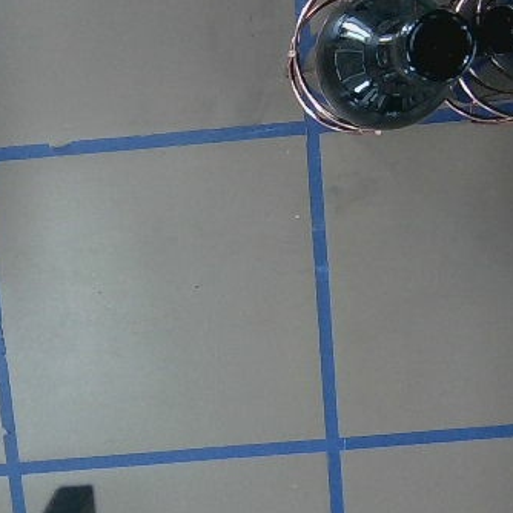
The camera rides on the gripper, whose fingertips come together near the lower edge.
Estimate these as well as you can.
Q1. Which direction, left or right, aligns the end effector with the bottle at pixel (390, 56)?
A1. right

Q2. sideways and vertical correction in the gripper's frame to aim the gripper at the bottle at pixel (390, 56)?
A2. 0.041 m to the right; 0.117 m up

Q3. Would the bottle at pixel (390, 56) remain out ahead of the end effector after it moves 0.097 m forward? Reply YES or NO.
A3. YES

